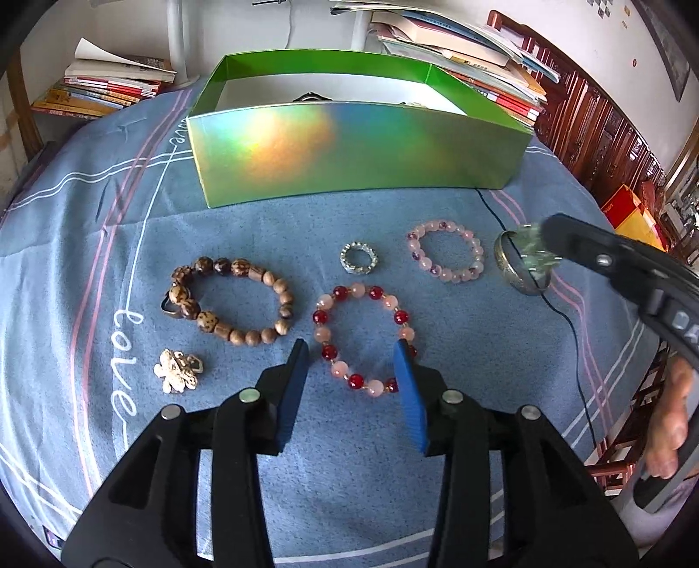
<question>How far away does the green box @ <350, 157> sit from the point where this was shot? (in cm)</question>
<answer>approx. 16.8 centimetres</answer>
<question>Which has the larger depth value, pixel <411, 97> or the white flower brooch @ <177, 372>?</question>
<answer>pixel <411, 97></answer>
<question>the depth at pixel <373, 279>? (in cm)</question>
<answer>approx. 15.8 centimetres</answer>
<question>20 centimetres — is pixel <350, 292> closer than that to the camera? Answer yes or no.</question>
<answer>yes</answer>
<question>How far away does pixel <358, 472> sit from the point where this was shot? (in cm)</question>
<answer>approx. 10.0 centimetres</answer>
